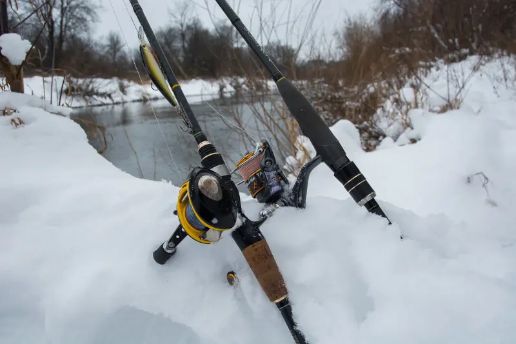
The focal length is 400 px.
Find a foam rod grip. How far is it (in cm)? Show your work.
Position in the image: (311, 122)
Edge pixels: (280, 80), (336, 159)
Apparent span = √((336 - 280)² + (159 - 80)²) = 97 px
Real span ≈ 13.0 cm
Distance from the camera = focal length × real span / apparent span = 400 × 13.0 / 97 = 53.6 cm
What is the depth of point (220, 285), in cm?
45.5
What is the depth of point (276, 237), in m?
0.486
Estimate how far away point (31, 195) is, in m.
0.528
